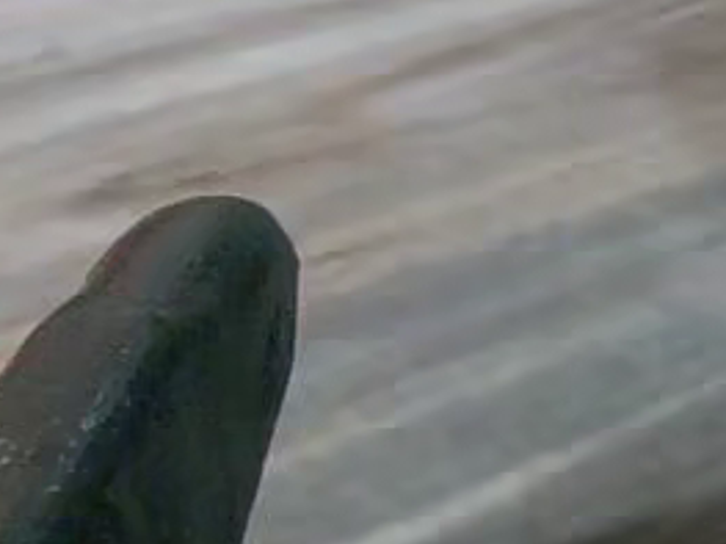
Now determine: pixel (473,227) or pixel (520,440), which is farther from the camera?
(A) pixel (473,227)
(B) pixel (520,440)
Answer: A
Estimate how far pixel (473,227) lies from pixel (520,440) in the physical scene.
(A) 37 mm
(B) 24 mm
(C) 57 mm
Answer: C
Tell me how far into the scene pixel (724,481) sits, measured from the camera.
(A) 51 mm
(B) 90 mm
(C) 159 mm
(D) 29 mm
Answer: C
